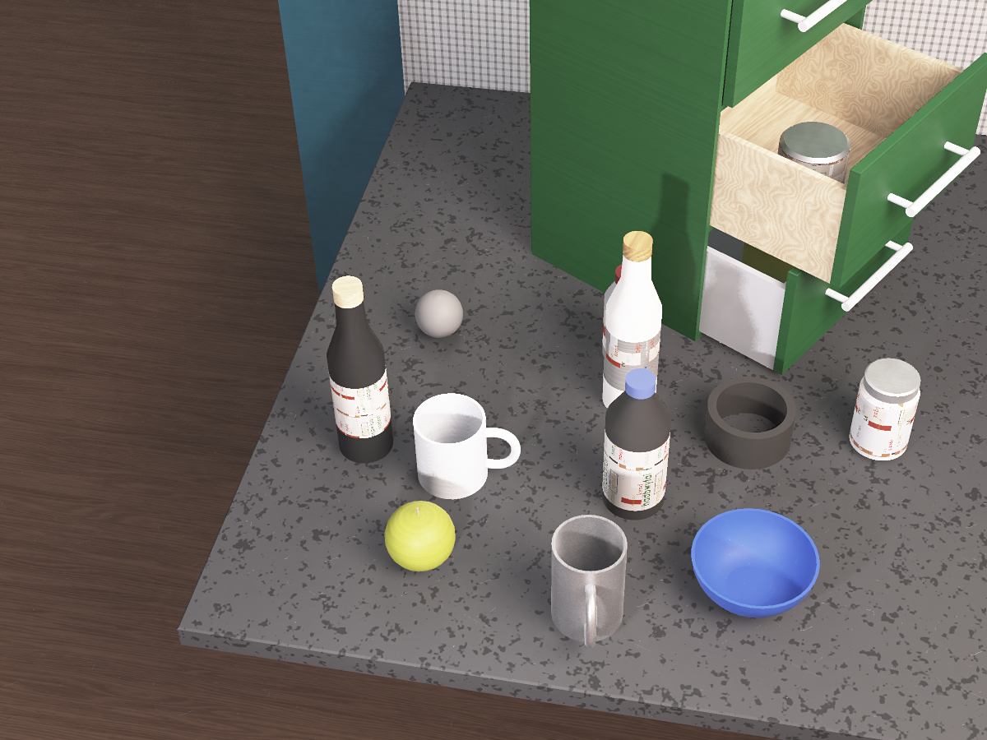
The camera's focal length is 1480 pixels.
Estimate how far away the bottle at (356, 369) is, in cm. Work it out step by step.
Actual size ≈ 5.8 cm
Edge pixels: (329, 373), (385, 366)
Size in pixels = √((385 - 329)² + (373 - 366)²) = 56 px
Distance from the camera = focal length · actual size / size in pixels = 1480 · 5.8 / 56 = 153.3 cm
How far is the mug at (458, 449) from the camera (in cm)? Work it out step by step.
Actual size ≈ 10.7 cm
Edge pixels: (423, 402), (484, 482)
Size in pixels = √((484 - 423)² + (482 - 402)²) = 101 px
Distance from the camera = focal length · actual size / size in pixels = 1480 · 10.7 / 101 = 156.8 cm
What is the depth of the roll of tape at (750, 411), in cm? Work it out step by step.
Actual size ≈ 10.6 cm
Edge pixels: (741, 468), (756, 377)
Size in pixels = √((756 - 741)² + (468 - 377)²) = 92 px
Distance from the camera = focal length · actual size / size in pixels = 1480 · 10.6 / 92 = 170.5 cm
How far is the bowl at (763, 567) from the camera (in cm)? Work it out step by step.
Actual size ≈ 12.3 cm
Edge pixels: (696, 534), (809, 590)
Size in pixels = √((809 - 696)² + (590 - 534)²) = 126 px
Distance from the camera = focal length · actual size / size in pixels = 1480 · 12.3 / 126 = 144.5 cm
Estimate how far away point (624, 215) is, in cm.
170.7
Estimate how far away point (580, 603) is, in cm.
140.3
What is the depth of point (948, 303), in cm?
178.3
